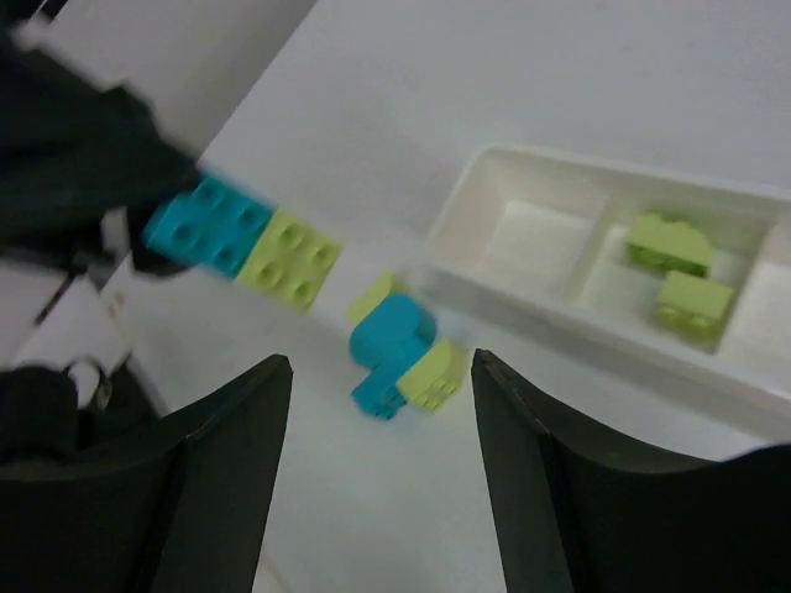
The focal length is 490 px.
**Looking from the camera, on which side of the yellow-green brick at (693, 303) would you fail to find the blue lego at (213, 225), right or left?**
Right

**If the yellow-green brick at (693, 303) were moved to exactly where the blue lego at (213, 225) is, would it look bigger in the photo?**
Yes

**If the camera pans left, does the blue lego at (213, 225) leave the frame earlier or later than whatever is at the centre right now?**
Later

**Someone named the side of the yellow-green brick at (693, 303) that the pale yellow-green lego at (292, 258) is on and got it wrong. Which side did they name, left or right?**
Right

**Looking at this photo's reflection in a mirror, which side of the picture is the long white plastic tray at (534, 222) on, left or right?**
Left

